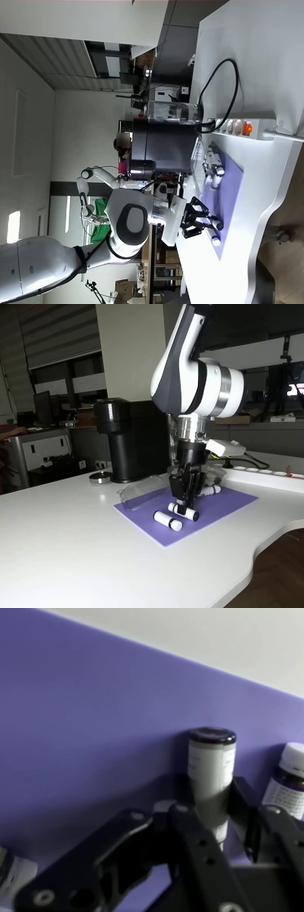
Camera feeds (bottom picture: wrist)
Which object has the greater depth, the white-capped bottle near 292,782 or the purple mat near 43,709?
the white-capped bottle
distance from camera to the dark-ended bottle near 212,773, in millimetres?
about 155 mm
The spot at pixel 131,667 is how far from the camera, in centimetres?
about 14.6 cm
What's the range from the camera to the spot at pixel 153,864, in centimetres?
about 12.2 cm
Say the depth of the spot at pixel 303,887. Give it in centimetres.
about 7.8 cm
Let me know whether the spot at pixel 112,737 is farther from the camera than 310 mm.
no
